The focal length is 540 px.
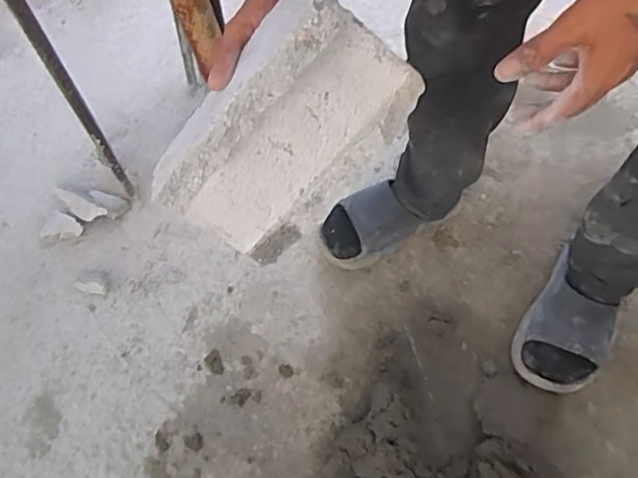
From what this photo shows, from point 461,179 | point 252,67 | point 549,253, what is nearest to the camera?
point 252,67

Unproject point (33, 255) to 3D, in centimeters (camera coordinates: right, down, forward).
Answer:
(-46.5, 2.7, 82.9)

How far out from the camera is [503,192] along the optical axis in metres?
0.91

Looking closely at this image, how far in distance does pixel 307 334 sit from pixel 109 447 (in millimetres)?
319

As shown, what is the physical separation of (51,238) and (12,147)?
0.23m

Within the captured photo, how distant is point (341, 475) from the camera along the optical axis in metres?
0.71

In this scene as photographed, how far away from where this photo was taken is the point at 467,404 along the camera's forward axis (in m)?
0.77

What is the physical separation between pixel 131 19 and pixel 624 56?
93.4 cm

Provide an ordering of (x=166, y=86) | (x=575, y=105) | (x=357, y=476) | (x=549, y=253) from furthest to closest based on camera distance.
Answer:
1. (x=166, y=86)
2. (x=549, y=253)
3. (x=357, y=476)
4. (x=575, y=105)

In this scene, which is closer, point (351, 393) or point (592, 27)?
point (592, 27)

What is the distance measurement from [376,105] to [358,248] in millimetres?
425

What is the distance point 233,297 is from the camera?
82.0 cm

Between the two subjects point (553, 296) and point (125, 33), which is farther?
point (125, 33)

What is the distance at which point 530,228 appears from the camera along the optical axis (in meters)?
0.89

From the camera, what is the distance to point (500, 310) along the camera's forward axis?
2.732ft

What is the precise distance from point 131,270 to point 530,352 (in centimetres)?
59.4

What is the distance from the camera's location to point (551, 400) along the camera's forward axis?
785 mm

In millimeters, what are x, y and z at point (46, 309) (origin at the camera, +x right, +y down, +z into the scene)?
(-423, 110, 794)

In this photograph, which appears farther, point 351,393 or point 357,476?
point 351,393

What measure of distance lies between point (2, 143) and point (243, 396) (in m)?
0.64

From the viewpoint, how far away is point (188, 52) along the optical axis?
0.91 meters

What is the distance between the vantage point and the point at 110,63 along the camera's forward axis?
985 mm

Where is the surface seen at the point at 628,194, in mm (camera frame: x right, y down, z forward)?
(340, -49, 643)
